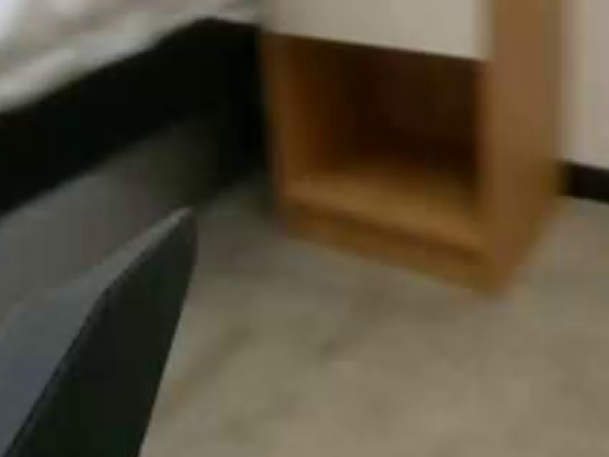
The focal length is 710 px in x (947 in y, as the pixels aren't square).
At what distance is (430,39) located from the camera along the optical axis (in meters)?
0.949

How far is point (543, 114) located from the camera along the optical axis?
1.101 metres

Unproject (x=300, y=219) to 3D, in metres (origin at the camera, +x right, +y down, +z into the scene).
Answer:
(-0.002, -0.013, 1.225)

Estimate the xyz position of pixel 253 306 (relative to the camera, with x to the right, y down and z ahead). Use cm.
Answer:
(-7.0, 8.3, 108.7)

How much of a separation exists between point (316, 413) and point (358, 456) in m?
0.083

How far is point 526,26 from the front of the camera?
99.7cm

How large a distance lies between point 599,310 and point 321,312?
398mm

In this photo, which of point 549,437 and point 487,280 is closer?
point 549,437

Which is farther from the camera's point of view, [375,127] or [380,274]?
[375,127]

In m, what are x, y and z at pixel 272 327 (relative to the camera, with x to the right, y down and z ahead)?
(-0.041, 0.103, 1.037)

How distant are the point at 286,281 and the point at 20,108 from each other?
40.9 centimetres

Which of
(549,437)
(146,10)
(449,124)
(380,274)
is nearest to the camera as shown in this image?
(549,437)

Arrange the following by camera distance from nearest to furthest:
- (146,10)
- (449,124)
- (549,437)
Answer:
1. (549,437)
2. (146,10)
3. (449,124)

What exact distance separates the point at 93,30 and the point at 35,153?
0.143 m

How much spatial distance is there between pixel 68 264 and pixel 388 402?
1.480 ft

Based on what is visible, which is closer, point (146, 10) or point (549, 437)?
point (549, 437)

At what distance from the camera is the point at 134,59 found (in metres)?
1.042

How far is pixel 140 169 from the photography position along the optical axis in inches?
44.47

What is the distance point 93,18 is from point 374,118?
2.056 feet

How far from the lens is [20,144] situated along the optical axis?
3.057 feet

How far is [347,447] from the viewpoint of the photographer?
841 millimetres

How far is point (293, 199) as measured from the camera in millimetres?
1221

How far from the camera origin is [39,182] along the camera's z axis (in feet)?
3.154
